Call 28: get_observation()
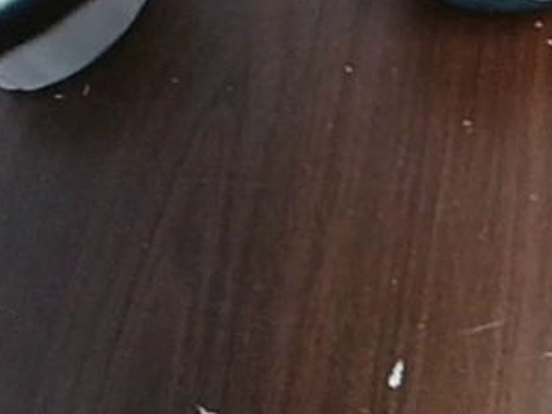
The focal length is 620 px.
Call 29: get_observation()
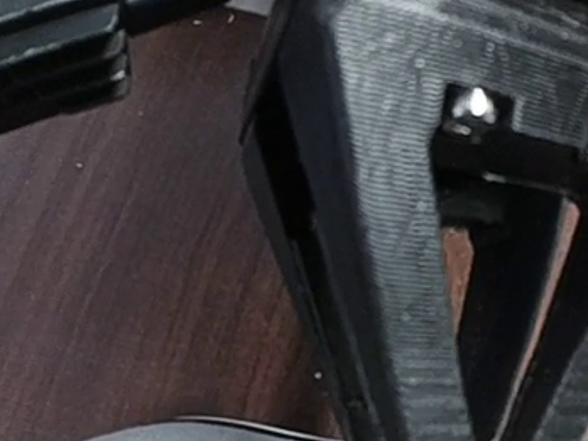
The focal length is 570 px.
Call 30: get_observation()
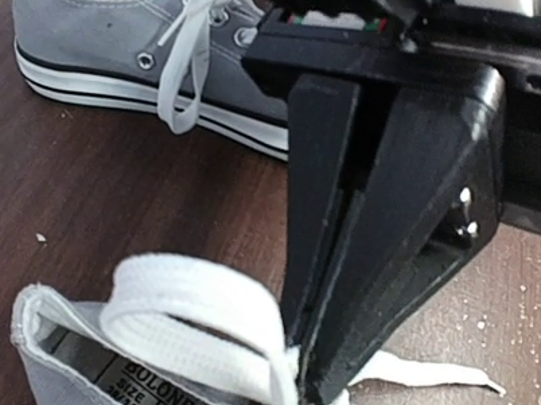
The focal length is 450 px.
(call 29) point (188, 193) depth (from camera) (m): 0.23
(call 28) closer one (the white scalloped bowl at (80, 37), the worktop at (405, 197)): worktop
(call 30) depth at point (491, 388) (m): 0.21
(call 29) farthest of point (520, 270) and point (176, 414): point (176, 414)
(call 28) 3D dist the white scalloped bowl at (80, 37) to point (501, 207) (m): 0.22
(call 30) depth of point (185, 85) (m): 0.21
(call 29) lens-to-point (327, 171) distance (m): 0.07
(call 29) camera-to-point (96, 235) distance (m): 0.23
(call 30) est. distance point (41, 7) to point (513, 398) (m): 0.32
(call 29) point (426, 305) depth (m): 0.06
